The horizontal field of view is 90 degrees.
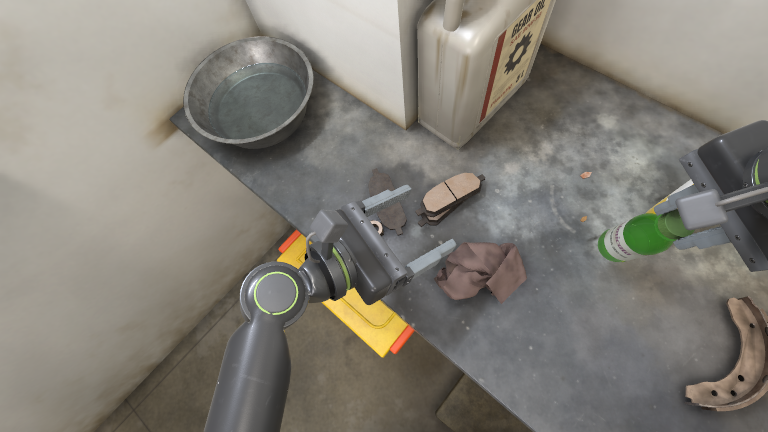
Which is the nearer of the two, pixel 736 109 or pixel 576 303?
pixel 576 303

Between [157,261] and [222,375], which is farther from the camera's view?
[157,261]

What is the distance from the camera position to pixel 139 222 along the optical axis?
89.6 cm

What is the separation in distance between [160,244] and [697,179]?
3.539 feet

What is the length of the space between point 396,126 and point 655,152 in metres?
0.457

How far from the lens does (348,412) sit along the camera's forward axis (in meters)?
1.207

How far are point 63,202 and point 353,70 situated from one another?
1.979 ft

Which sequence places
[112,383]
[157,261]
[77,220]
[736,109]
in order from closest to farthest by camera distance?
[736,109]
[77,220]
[157,261]
[112,383]

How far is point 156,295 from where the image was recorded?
1096 millimetres

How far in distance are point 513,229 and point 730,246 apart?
0.326 m

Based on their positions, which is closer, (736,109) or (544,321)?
(544,321)

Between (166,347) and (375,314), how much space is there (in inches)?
31.52

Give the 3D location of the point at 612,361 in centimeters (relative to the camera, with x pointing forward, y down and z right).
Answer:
(55.0, 20.9, 32.8)

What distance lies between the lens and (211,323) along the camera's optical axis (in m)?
1.354

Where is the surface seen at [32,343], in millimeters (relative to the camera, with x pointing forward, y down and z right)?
(863, 287, -791)

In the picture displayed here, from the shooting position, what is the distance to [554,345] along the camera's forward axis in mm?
565

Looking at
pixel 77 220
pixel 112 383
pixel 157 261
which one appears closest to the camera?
pixel 77 220

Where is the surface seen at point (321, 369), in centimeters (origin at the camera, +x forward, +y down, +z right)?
(126.2, 50.5, -20.6)

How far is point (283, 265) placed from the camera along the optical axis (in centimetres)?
39.5

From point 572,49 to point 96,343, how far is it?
134.0 centimetres

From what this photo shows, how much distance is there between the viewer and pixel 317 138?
742 millimetres

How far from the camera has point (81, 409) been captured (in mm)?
1136

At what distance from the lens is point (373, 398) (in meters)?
1.215
